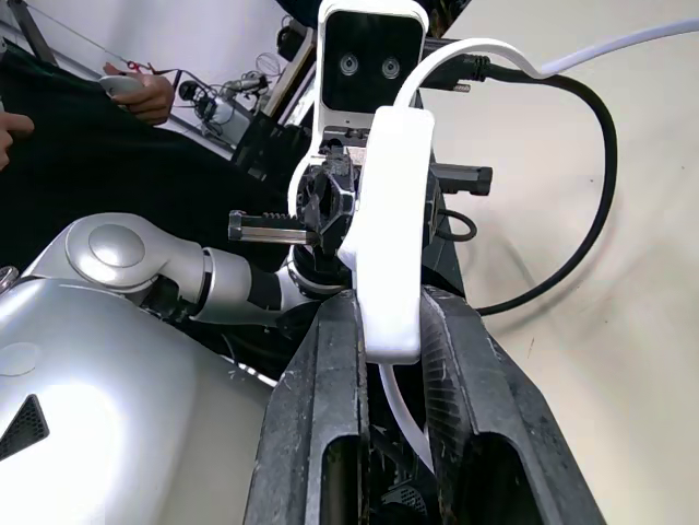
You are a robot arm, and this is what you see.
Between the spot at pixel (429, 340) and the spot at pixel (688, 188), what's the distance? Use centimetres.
23.2 centimetres
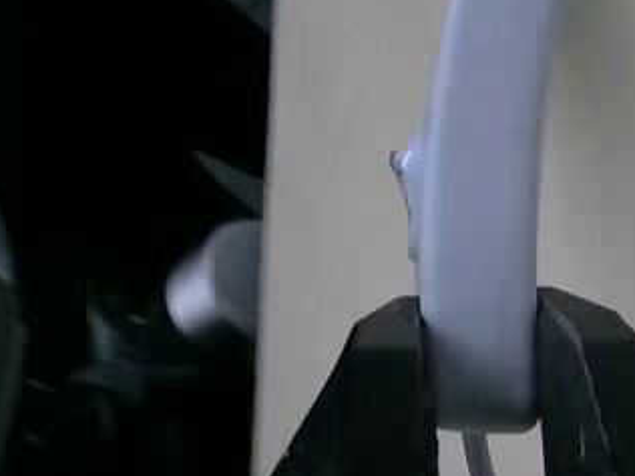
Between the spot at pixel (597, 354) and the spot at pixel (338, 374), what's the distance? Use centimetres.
2.5 centimetres
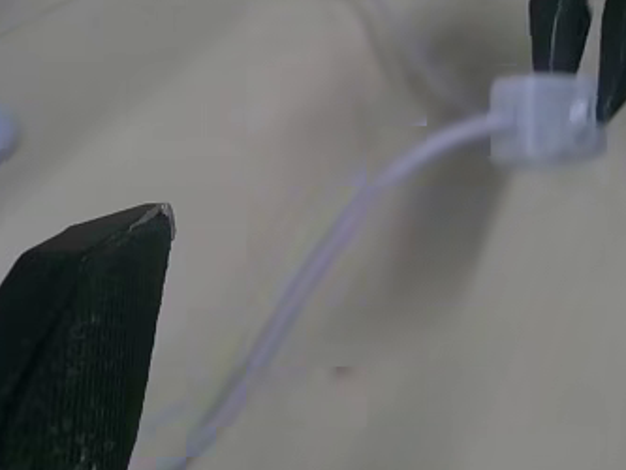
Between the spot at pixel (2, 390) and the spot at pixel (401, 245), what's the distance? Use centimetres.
24.6 centimetres
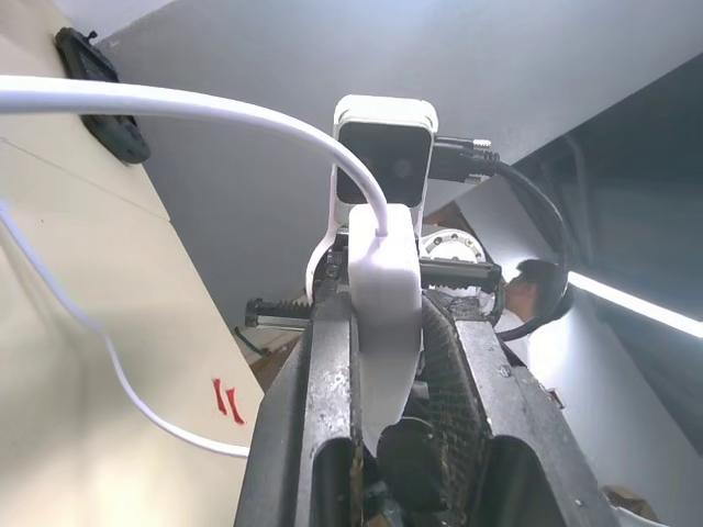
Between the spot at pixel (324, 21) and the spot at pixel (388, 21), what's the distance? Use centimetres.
11.0 centimetres
